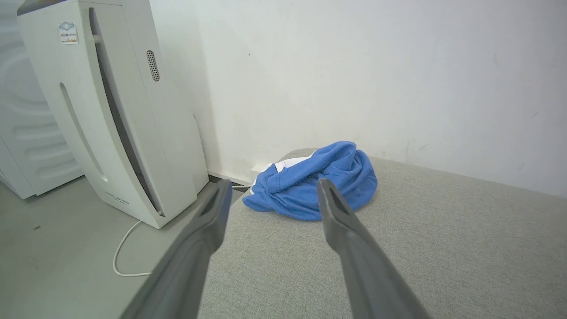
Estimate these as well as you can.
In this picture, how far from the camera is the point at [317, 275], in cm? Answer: 25.3 centimetres
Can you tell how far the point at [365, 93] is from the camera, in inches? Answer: 23.7 inches
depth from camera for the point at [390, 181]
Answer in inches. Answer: 15.9 inches
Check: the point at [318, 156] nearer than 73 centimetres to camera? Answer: yes
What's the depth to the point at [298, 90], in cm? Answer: 68.7 centimetres
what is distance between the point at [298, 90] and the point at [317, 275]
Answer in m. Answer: 0.551 metres
